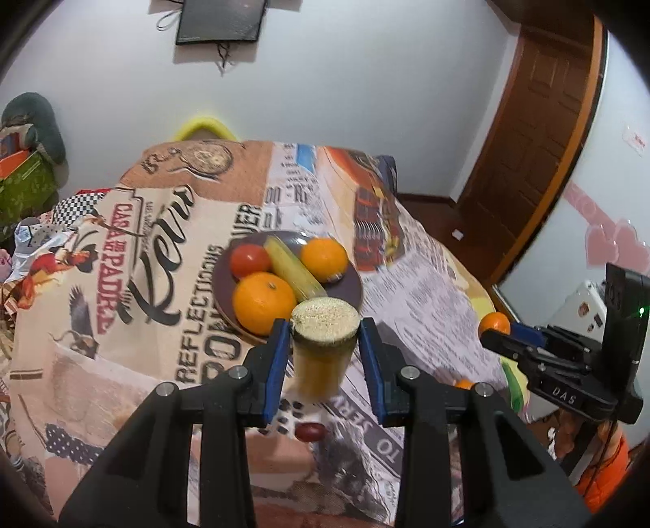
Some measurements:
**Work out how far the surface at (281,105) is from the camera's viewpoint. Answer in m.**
1.127 m

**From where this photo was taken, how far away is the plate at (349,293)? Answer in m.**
0.326 m

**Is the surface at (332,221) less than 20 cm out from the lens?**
Nope

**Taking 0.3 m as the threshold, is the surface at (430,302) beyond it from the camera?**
Yep

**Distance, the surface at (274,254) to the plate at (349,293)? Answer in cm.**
10.9 cm

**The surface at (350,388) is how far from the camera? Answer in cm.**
23.6 cm

